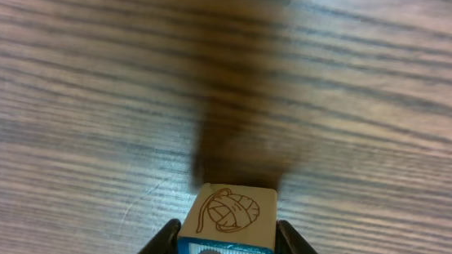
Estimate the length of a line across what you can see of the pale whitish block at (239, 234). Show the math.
Real span ≈ 2.9 cm
Edge pixels: (179, 234), (274, 234)
Span in the image = 274 − 179 = 95 px
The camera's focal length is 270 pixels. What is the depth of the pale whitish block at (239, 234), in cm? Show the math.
Distance = focal length × real span ÷ span in the image = 270 × 2.9 ÷ 95 = 8.2 cm
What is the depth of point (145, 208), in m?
0.11
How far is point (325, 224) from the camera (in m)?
0.11
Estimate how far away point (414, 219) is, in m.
0.11
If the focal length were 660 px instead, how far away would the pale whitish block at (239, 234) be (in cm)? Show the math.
Distance = focal length × real span ÷ span in the image = 660 × 2.9 ÷ 95 = 20.1 cm
